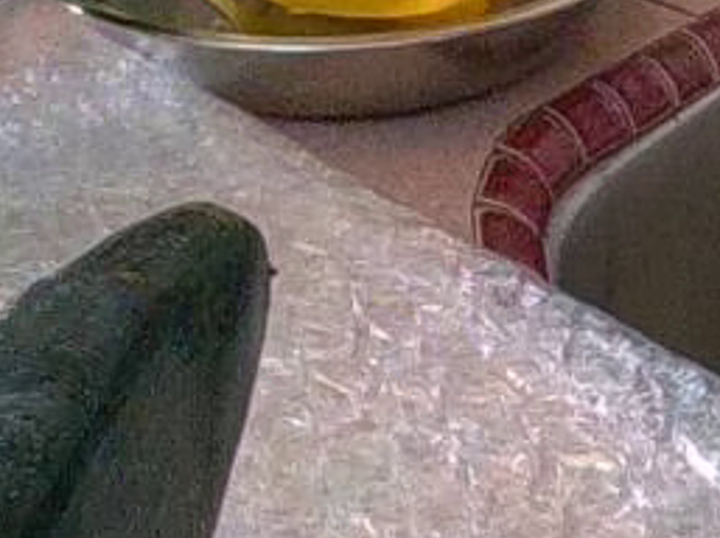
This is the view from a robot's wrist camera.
Q1. Figure out whether the surface at (472,208) or the surface at (189,516) is nearer the camera.
A1. the surface at (189,516)

Q2. Range to the surface at (158,54)? Use inches.
A2. ~10.5 inches

Q3. Distance from camera to the surface at (273,466): does it exceed 9 inches? Yes or no?
A3. no

Q4. Quick sanity check: the surface at (9,96) more than 21 inches out from the camera? Yes or no?
A4. no

Q5. Need depth of the surface at (480,49) from the camera. Use inches.
A5. ~10.3 inches

Q6. What's the spatial distance between the surface at (9,96) and the surface at (273,466)? Use inches.
A6. ~5.4 inches

Q7. How far apart, point to point, are the surface at (189,516) and the surface at (480,49)? Use inches.
A7. ~7.6 inches

Q8. Quick one: depth of the surface at (205,163)? Use inches.
A8. ~9.1 inches

